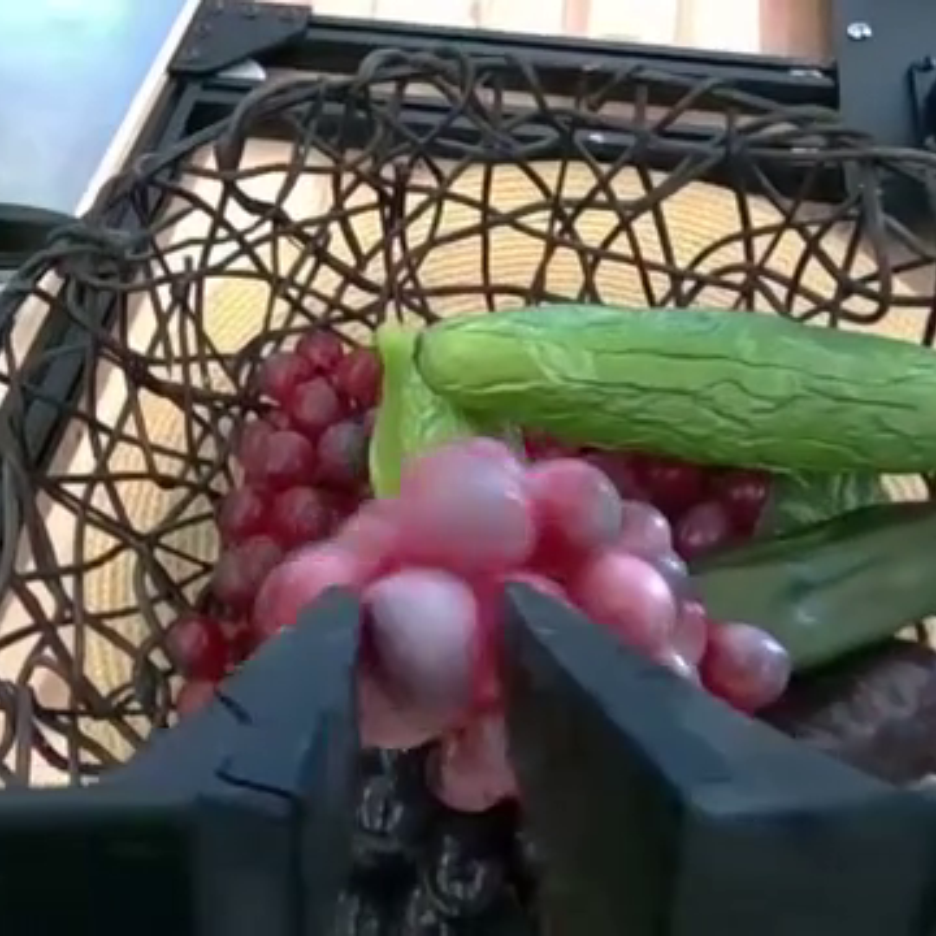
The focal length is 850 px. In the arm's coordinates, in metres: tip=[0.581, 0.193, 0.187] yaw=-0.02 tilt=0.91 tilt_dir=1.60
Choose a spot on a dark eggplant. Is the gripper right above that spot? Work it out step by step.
Dark eggplant: pixel (882, 708)
Going straight down, the gripper lands at: (424, 623)
Gap right in the image ≈ 0.114 m
Gap up in the image ≈ 0.019 m, after correcting for the viewing angle (in raw pixels, the point is below the landing spot)
Image right, in the arm's axes = (cos(yaw), sin(yaw)) = (cos(-0.02), sin(-0.02)) = (1.000, -0.020)
Image up, in the arm's axes = (-sin(yaw), cos(yaw)) = (0.020, 1.000)
Move = gap right × image right + gap up × image up = 0.114 × (1.000, -0.020) + 0.019 × (0.020, 1.000) = (0.114, 0.017) m
Target = tip + move = (0.581, 0.193) + (0.114, 0.017) = (0.695, 0.210) m
Distance to move = √(0.114² + 0.017²) = 0.115 m
Lined up (within 0.02 m)? 0.115 ≥ 0.02, so no
